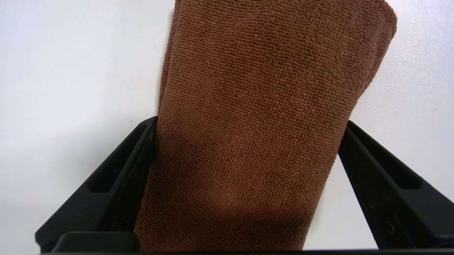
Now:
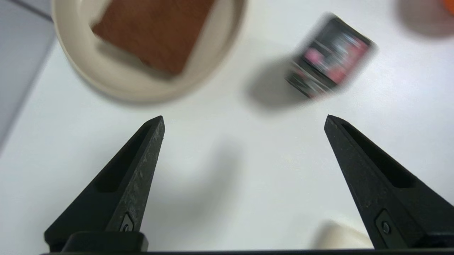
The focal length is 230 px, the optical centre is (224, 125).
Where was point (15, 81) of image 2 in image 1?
out of view
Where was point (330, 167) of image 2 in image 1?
out of view
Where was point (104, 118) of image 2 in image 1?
[71, 30]
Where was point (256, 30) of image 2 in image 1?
out of view
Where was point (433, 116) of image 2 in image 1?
out of view
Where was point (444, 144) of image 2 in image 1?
out of view
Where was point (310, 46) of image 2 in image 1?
out of view
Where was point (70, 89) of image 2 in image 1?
out of view
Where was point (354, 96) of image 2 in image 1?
out of view
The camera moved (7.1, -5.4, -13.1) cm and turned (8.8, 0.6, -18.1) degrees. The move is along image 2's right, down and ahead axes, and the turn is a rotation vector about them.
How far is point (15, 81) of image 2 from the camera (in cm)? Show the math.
In image 1: out of view, so can't triangulate
Depth ≈ 27.1 cm
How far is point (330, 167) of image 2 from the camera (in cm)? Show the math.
In image 1: out of view, so can't triangulate
Depth ≈ 24.1 cm
